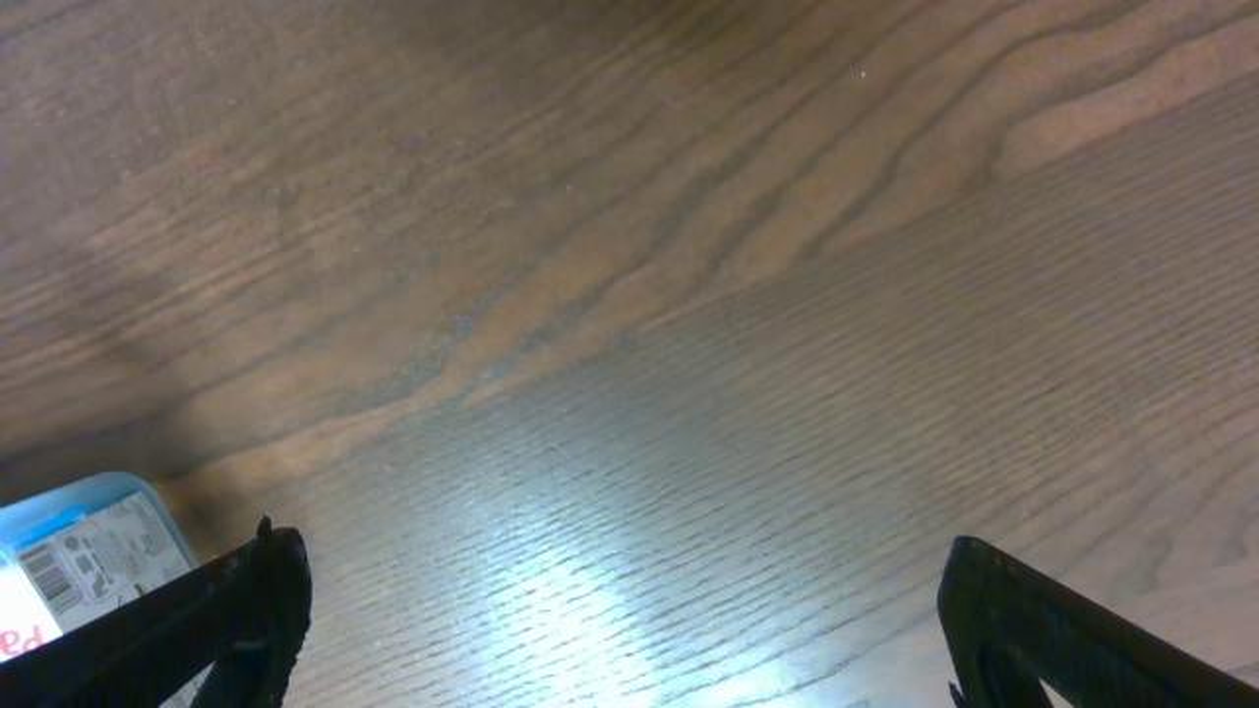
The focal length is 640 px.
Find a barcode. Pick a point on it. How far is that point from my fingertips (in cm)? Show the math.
Where the fingertips would meet: at (622, 585), depth ≈ 9.5 cm
Barcode: at (46, 571), depth ≈ 20.6 cm
Ahead = object depth − fingertip depth = 20.6 − 9.5 = 11.1 cm
Right of the fingertips ≈ -18.8 cm
Down from the fingertips ≈ 3.7 cm
Total distance = √(ahead² + right² + down²) = √(11.1² + (-18.8)² + 3.7²) = 22.1 cm
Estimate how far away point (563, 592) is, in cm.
26.4
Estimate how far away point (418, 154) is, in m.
0.242
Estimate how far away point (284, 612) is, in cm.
8.9
